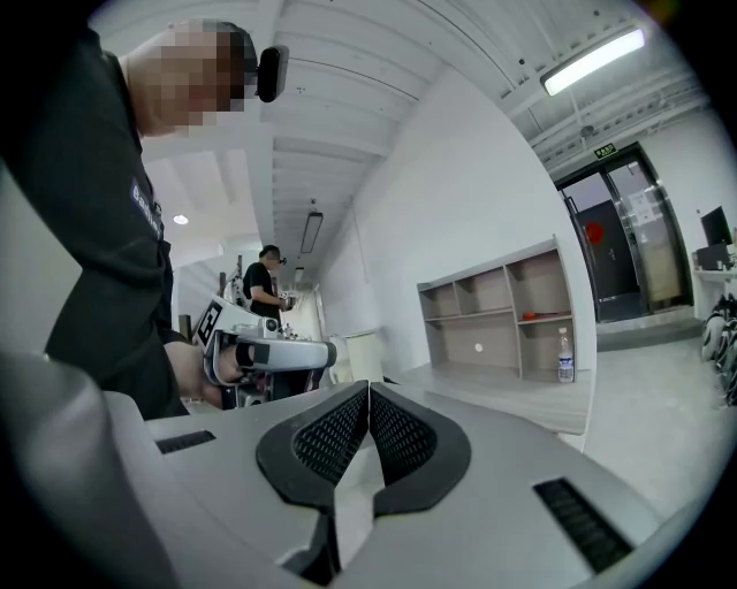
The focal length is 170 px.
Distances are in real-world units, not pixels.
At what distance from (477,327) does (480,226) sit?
23.26 inches

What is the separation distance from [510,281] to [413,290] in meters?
0.81

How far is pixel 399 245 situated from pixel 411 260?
0.21 metres

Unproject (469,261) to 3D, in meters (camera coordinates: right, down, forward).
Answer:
(0.597, -0.200, 0.947)

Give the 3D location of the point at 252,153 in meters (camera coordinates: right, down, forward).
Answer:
(-1.013, -1.233, 1.089)

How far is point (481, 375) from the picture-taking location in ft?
2.56

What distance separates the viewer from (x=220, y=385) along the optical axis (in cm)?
14.6

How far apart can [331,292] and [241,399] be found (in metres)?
3.39

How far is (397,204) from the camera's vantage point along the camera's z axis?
4.775 feet

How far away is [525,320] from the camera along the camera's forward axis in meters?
0.61

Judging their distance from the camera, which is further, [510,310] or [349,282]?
[349,282]

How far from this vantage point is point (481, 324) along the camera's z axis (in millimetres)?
909

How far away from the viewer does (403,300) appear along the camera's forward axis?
155.9 cm

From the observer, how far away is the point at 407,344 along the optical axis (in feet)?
5.15

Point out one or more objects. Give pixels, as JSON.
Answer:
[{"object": "water bottle", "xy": [565, 359]}]

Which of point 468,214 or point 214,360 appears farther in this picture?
point 468,214

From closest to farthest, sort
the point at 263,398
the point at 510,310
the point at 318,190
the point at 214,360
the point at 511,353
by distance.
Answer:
the point at 214,360 → the point at 263,398 → the point at 510,310 → the point at 511,353 → the point at 318,190

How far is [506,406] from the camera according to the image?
468mm
